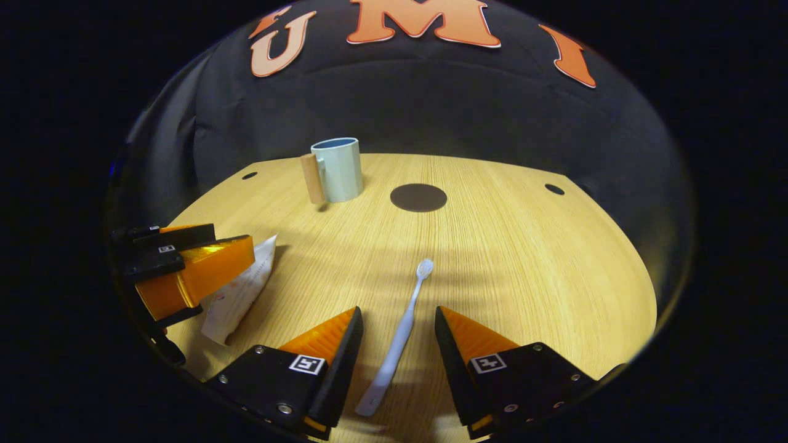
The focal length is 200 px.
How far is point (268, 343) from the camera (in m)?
0.126
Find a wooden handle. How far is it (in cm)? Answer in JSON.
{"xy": [308, 159], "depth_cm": 23.3}
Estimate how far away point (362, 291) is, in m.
0.184
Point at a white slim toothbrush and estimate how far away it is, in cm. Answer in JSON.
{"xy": [389, 365], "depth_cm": 11.6}
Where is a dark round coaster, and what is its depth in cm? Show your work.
Location: (417, 197)
Edges: (390, 197), (447, 197)
Size in the image = 447 − 390 = 57 px
True size ≈ 9.5 cm
Distance from the camera = focal length × true size / size in the image = 200 × 9.5 / 57 = 33.3 cm
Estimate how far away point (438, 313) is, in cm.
14.0
